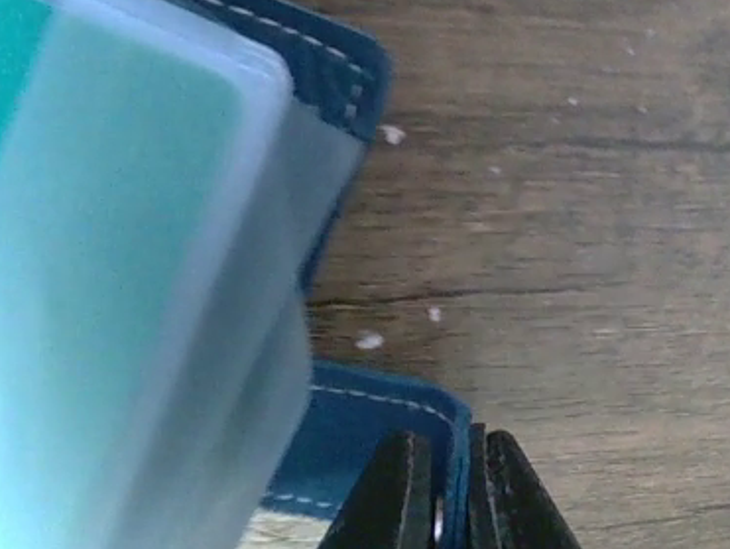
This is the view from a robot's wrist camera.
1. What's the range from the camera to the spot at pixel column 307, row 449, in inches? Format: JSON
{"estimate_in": 3.7}
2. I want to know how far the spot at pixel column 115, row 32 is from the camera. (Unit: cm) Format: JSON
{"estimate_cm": 6.6}
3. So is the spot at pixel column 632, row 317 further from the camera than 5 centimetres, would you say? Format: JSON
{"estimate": true}
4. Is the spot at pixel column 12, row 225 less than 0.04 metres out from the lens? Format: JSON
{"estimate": false}
